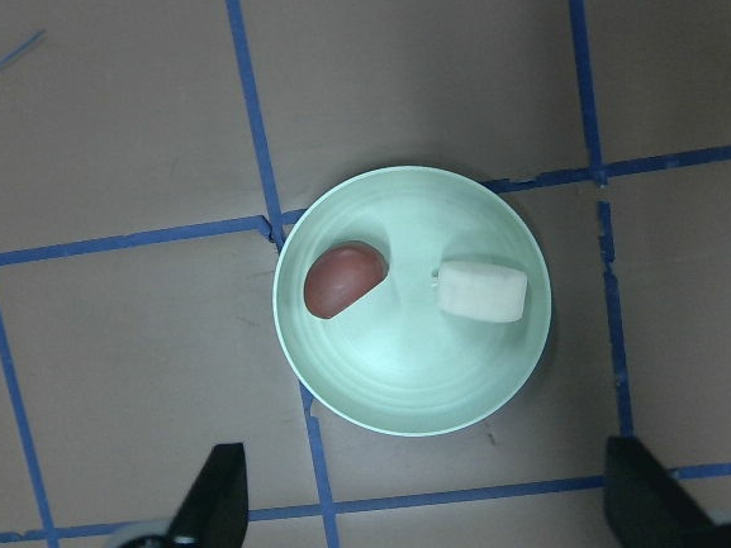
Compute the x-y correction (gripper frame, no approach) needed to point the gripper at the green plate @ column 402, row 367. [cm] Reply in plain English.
To line the gripper up with the green plate @ column 402, row 367 in its own frame, it should move 0.6 cm right and 6.9 cm down.

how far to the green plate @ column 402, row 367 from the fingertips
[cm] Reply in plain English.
The green plate @ column 402, row 367 is located 29.6 cm from the end effector's fingertips.

